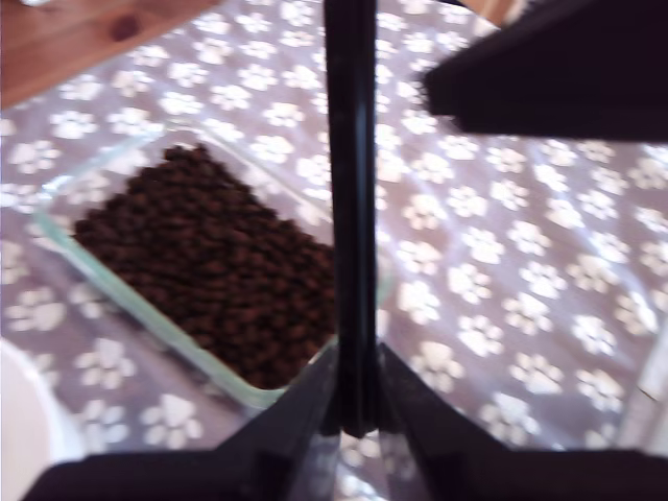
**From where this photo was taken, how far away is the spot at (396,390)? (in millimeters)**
I'd estimate 101 millimetres.

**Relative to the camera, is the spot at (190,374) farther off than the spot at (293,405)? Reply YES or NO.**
YES

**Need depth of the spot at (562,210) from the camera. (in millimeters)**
It's 405 millimetres away.

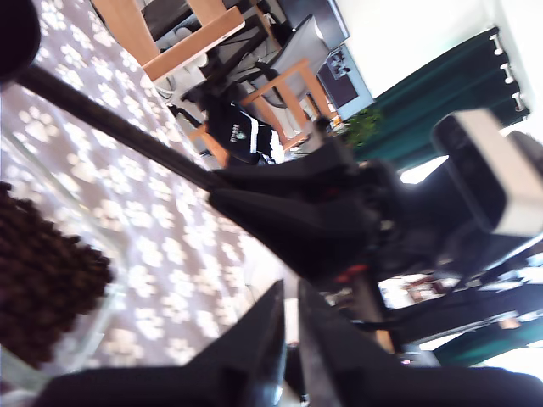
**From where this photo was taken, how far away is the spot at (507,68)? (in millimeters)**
I'd estimate 3248 millimetres.

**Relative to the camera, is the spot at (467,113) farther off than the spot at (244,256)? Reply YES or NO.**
NO

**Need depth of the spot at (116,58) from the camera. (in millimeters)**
It's 528 millimetres away.

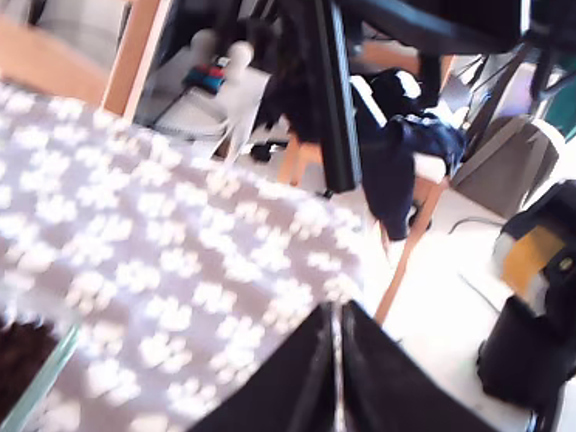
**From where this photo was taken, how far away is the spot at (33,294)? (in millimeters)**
I'd estimate 463 millimetres.

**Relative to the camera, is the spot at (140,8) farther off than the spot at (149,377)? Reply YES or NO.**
YES

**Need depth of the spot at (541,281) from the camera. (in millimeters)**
It's 451 millimetres away.

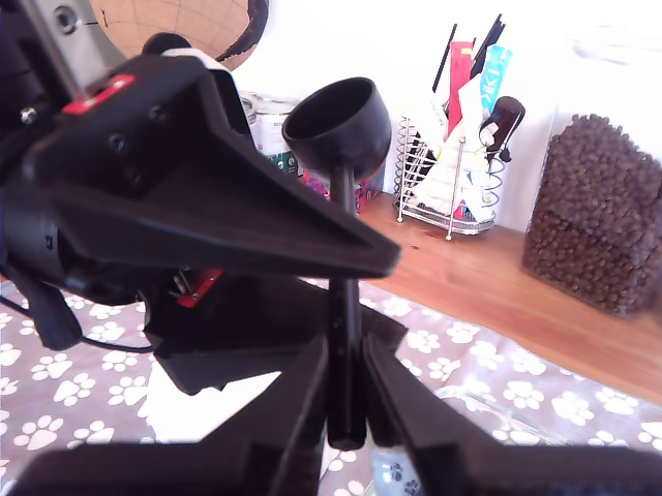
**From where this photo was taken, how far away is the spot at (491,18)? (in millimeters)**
I'd estimate 582 millimetres.

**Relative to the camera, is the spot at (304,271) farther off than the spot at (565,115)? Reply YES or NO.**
NO

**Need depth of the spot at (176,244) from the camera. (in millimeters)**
It's 109 millimetres away.

